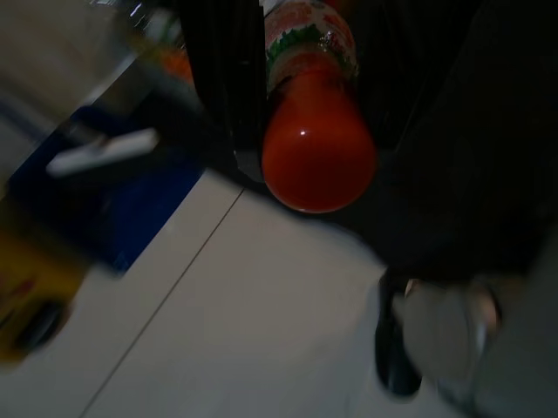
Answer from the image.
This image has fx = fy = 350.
Where in the image can you see a red sauce bottle?
Answer:
x=318, y=148
